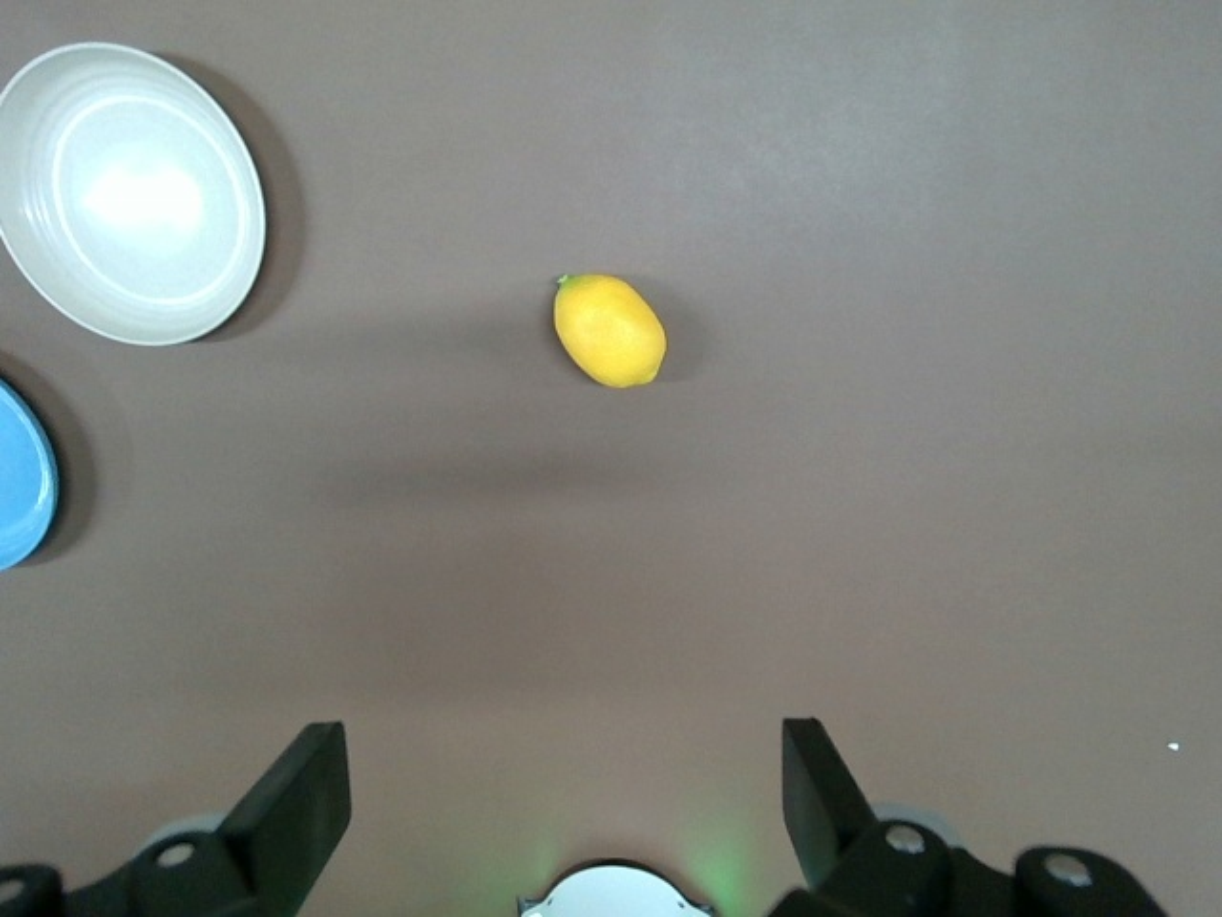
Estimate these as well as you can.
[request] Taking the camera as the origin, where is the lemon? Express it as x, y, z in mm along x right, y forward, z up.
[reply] (-1, 482, 82)
